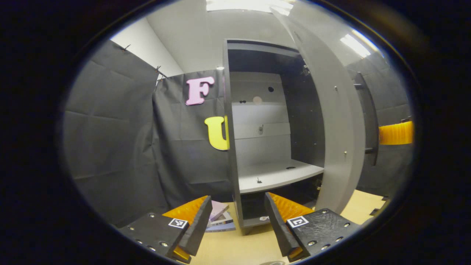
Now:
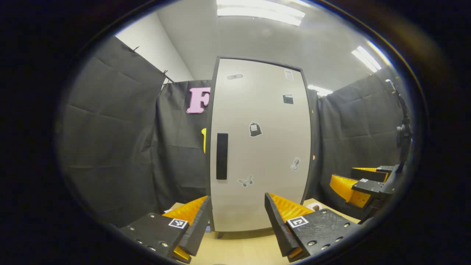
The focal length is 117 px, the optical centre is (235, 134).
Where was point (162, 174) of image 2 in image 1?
[169, 173]
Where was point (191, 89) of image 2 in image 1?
[188, 81]
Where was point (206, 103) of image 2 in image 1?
[205, 92]
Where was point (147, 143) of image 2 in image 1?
[148, 142]
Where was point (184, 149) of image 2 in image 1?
[188, 142]
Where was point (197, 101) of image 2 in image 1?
[196, 92]
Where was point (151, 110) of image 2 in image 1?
[148, 107]
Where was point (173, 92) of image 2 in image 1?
[169, 86]
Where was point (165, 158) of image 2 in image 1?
[169, 155]
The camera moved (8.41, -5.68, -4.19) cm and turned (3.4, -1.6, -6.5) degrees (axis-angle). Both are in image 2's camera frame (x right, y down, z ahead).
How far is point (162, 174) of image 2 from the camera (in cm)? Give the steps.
Match in image 1: (169, 173)
Lens distortion: too large to triangulate
Estimated depth ≈ 90.3 cm
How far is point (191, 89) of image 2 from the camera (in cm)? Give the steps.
Match in image 1: (188, 81)
Lens distortion: too large to triangulate
Estimated depth ≈ 111.6 cm
